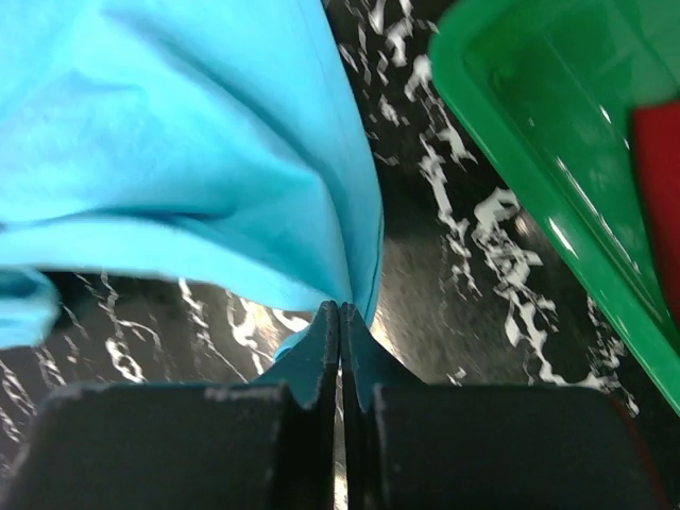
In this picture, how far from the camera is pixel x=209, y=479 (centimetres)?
3.0

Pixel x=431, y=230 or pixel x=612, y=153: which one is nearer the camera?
pixel x=612, y=153

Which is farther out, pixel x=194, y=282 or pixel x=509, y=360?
pixel x=194, y=282

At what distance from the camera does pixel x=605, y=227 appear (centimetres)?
19.6

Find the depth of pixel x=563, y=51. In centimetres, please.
18.4

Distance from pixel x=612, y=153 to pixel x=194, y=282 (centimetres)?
25.8

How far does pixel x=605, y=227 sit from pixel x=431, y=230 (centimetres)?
8.2

